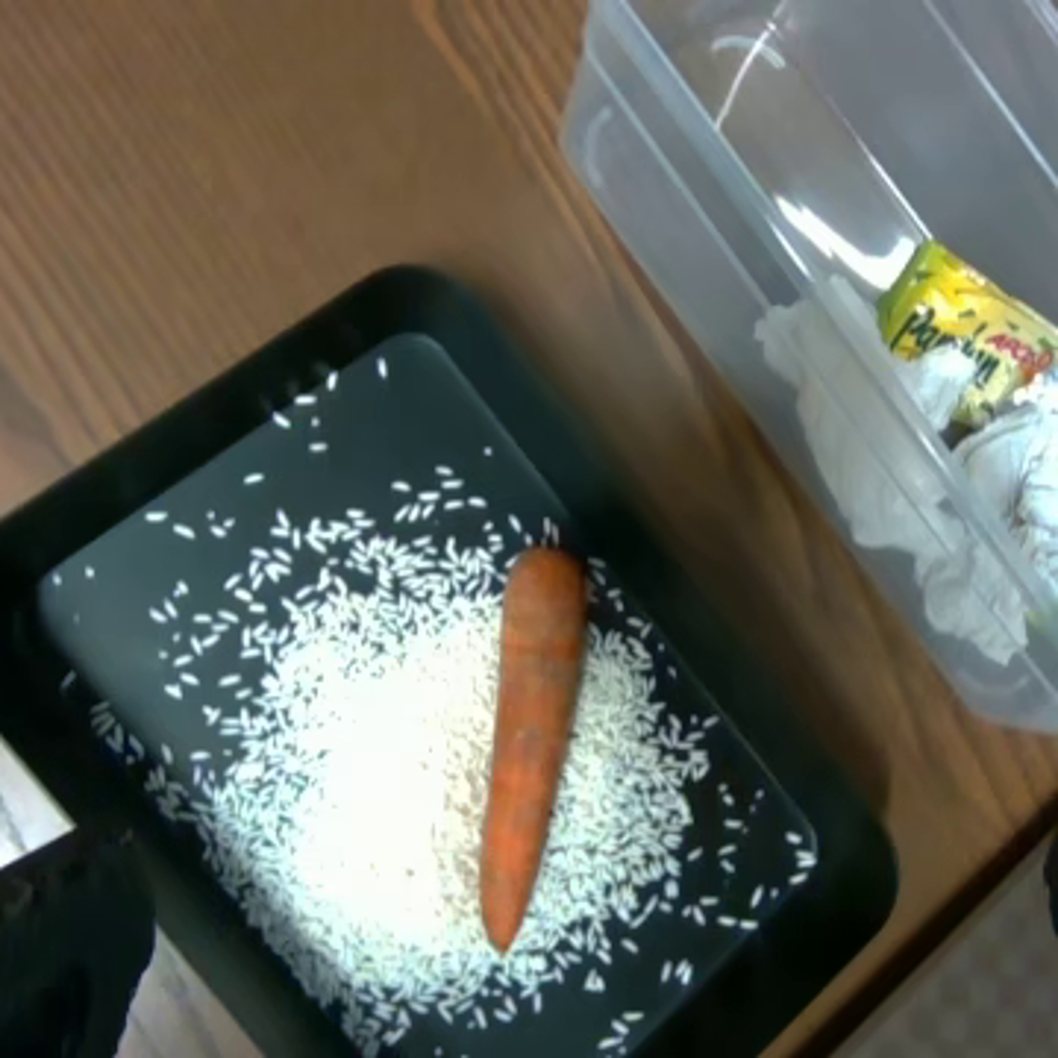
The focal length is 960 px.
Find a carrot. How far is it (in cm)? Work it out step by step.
Pixel: (545, 598)
Endpoints: (515, 934), (550, 550)
Span in the image = √((550 − 515)² + (934 − 550)²) = 386 px
Actual span ≈ 12.6 cm
Distance from the camera = focal length × actual span ÷ span in the image = 960 × 12.6 ÷ 386 = 31.3 cm
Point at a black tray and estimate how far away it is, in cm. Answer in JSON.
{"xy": [4, 606], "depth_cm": 29.2}
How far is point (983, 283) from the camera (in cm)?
35.3
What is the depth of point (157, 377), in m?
0.317
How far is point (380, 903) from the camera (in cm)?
31.3
